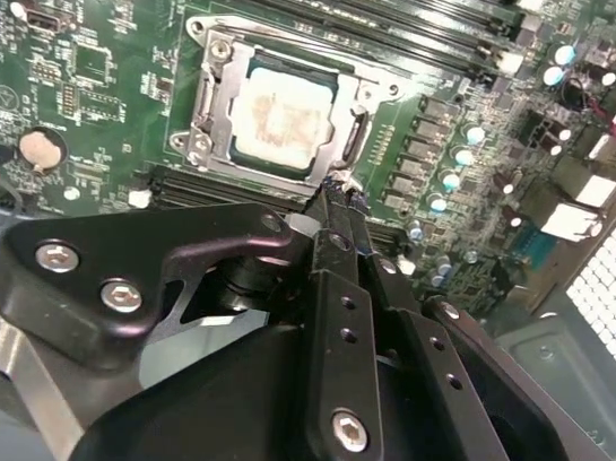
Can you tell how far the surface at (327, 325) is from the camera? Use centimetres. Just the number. 8.1
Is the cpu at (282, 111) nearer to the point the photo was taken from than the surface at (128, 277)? no
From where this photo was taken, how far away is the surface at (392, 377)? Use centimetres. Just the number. 8.7
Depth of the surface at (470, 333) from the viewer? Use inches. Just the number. 4.4
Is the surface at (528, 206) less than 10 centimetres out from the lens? no
